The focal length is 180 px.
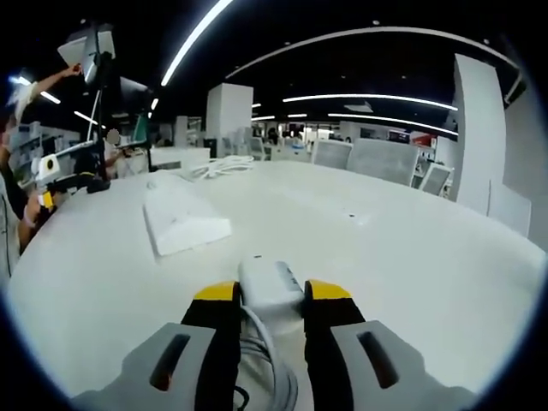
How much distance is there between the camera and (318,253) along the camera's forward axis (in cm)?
19.2

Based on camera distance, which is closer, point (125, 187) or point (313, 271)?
point (313, 271)

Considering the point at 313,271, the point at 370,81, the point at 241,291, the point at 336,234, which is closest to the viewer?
the point at 241,291

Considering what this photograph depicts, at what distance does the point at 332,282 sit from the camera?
149 mm

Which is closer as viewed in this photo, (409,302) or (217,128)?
(409,302)

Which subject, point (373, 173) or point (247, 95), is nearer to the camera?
point (373, 173)

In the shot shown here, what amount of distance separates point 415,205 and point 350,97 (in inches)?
186.86

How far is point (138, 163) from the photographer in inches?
62.81

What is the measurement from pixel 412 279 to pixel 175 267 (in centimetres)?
24.5

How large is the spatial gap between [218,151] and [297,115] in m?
2.421

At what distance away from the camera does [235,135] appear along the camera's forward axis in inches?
158.27

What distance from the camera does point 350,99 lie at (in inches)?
155.71

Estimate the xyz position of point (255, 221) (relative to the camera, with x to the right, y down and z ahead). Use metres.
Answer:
(-0.026, 0.024, 0.264)

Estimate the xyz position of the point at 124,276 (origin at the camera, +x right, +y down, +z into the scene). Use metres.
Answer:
(-0.146, 0.070, 0.123)

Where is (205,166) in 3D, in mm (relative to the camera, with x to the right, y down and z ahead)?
(-209, -120, 530)

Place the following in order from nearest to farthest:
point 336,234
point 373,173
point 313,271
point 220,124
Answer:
point 313,271 → point 336,234 → point 373,173 → point 220,124

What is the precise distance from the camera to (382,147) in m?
0.860

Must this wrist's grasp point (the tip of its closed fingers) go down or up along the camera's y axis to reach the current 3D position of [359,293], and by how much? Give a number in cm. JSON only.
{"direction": "down", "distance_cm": 2.2}

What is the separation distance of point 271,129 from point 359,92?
2.637 metres

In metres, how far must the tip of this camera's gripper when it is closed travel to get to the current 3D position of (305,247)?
0.080

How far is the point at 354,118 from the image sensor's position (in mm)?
4331

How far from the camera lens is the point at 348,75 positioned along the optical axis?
2920 millimetres

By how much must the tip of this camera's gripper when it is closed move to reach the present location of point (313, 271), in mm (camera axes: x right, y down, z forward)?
(28, 9, 36)

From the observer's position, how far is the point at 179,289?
127mm

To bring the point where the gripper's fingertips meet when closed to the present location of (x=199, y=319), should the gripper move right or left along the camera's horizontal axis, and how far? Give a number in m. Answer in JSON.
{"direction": "left", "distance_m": 0.044}

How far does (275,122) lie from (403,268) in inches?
211.26

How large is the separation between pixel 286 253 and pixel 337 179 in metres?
0.487
